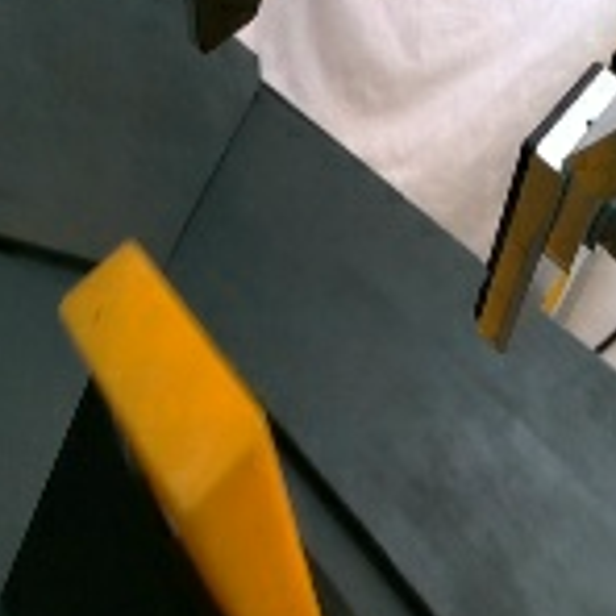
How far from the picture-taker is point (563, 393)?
44.5cm

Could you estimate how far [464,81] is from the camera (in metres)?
0.65

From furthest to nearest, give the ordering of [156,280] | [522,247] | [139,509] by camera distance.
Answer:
[139,509], [156,280], [522,247]

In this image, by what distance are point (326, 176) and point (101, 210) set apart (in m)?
0.20

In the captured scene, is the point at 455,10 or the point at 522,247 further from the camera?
the point at 455,10

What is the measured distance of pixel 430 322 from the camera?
18.87 inches

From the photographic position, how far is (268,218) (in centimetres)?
54.2

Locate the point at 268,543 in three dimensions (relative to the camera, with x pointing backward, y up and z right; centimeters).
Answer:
(-14.7, -3.9, -0.9)

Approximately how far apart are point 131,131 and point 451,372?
0.900ft

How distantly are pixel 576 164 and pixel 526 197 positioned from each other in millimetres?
11

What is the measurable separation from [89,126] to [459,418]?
0.30 meters

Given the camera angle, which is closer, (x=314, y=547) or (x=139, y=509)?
(x=139, y=509)

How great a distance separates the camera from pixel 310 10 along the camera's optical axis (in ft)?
2.52

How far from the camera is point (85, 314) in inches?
5.67

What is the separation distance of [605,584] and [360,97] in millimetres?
460

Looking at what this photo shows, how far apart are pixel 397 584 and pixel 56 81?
331mm

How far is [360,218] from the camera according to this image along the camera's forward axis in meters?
0.54

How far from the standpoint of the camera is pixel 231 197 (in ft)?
1.83

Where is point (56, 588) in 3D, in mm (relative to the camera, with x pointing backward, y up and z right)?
(-202, -65, -78)

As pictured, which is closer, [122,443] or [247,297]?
[122,443]

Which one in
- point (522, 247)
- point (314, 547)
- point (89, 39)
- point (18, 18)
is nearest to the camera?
point (522, 247)

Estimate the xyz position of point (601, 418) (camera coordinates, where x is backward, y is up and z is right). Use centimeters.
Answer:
(-43.4, -5.5, 19.6)

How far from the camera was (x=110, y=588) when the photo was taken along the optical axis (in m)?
0.19
